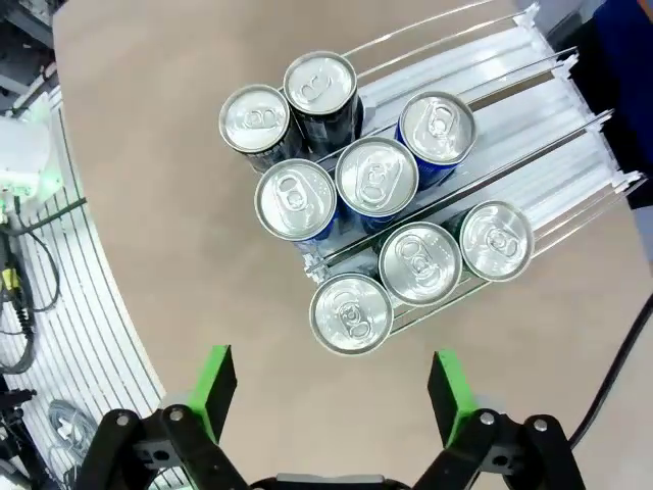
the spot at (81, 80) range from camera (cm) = 39.8
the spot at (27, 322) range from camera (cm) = 53.1
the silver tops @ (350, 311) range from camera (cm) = 22.1
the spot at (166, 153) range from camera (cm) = 38.4
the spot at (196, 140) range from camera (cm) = 38.1
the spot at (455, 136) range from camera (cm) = 21.9
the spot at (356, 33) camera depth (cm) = 36.4
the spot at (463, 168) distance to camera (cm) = 34.7
